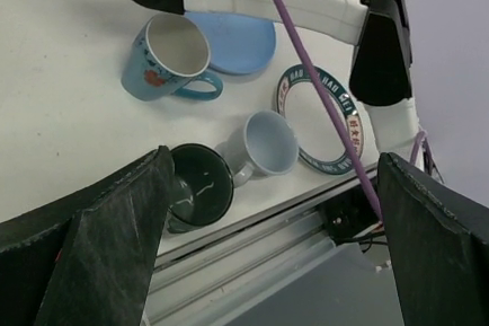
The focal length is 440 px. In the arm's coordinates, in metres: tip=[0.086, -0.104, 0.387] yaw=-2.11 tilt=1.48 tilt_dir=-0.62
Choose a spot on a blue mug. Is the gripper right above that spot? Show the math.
Blue mug: pixel (184, 64)
Spot straight below the gripper: (10, 294)
Gap right in the image ≈ 0.092 m
Gap up in the image ≈ 0.260 m
Image right, in the arm's axes = (cos(yaw), sin(yaw)) = (cos(-2.11), sin(-2.11)) = (-0.513, -0.858)
Image up, in the arm's axes = (-sin(yaw), cos(yaw)) = (0.858, -0.513)
Move = gap right × image right + gap up × image up = 0.092 × (-0.513, -0.858) + 0.260 × (0.858, -0.513) = (0.176, -0.212) m
Goal = tip + move = (0.086, -0.104) + (0.176, -0.212) = (0.262, -0.316) m
Length of the move = √(0.176² + (-0.212)²) = 0.276 m
Lined up (within 0.02 m)? 0.276 ≥ 0.02, so no
